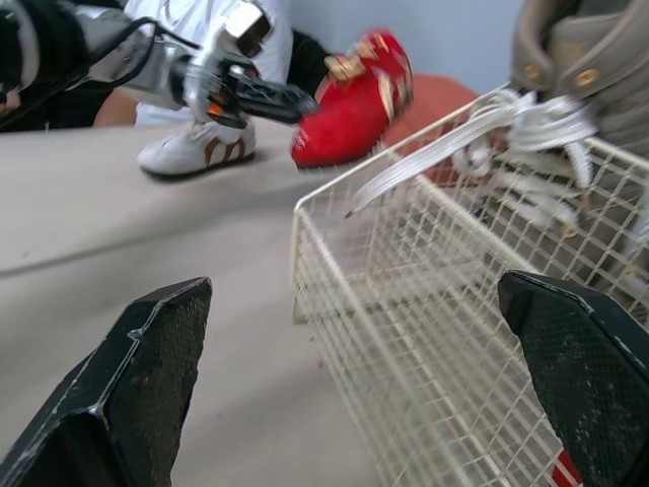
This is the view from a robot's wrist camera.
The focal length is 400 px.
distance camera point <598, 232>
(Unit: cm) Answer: 21.8
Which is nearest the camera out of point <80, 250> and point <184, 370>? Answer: point <184, 370>
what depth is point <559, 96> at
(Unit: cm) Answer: 21.3
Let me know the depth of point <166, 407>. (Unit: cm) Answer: 7.3
